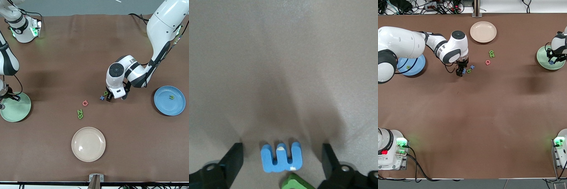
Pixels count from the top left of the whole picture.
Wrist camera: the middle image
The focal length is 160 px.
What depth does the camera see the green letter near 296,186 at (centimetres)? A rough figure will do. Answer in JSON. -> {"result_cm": 15}
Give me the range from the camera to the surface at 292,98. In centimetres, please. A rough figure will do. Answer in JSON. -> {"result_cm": 14}
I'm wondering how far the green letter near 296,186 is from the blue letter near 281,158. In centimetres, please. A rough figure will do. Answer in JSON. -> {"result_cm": 3}
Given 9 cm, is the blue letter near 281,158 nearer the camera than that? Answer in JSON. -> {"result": false}
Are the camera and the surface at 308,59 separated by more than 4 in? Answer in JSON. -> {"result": true}
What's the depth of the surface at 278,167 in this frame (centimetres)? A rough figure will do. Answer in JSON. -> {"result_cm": 14}
